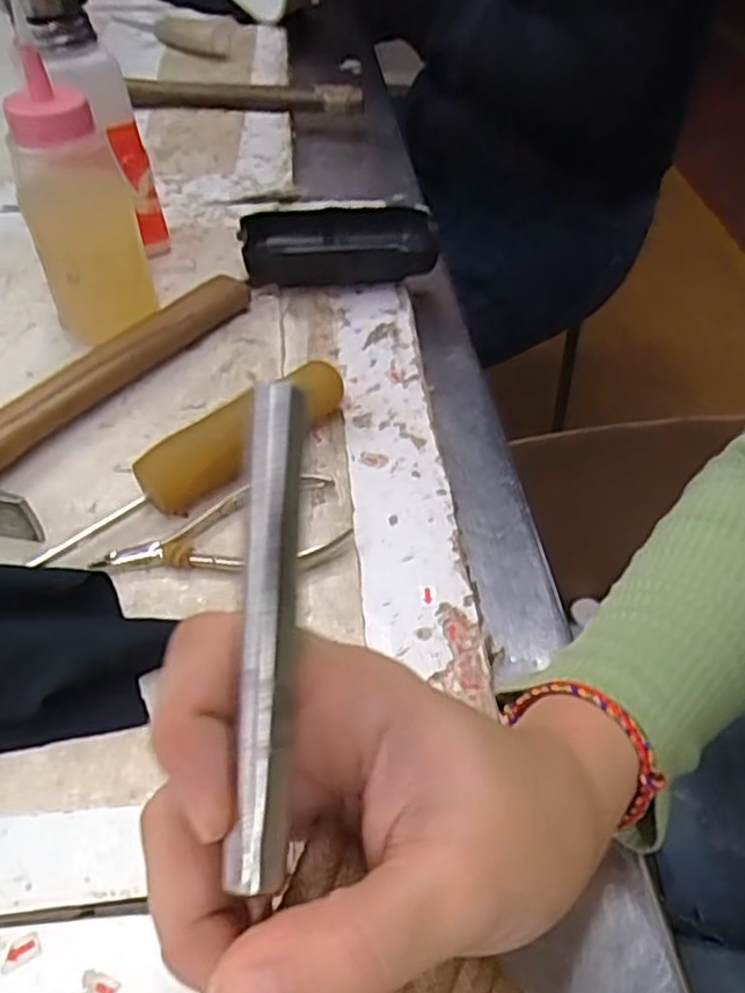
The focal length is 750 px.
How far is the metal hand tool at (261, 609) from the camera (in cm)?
14.6
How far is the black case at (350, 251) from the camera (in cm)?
44.0
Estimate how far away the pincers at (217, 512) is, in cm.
31.1
